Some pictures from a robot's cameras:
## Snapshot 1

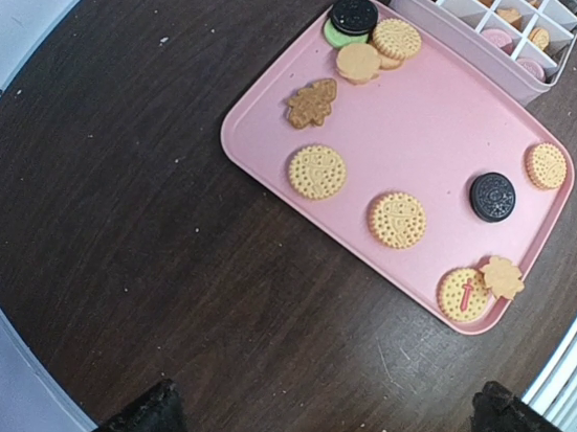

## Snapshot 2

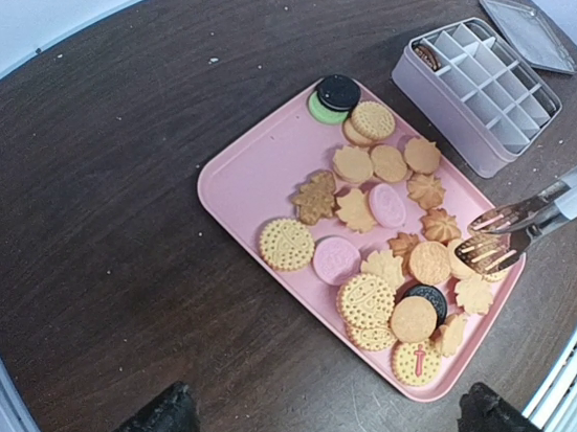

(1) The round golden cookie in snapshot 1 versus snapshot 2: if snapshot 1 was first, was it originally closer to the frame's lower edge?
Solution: no
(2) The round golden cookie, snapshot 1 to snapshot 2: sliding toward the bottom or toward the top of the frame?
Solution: toward the bottom
